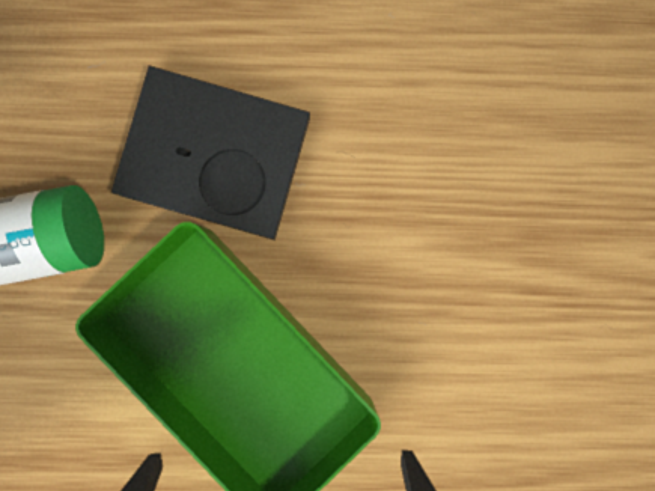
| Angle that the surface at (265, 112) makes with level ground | 0 degrees |
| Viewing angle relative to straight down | 3 degrees |
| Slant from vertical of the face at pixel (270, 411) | 90 degrees |
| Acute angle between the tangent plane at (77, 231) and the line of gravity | 0 degrees |
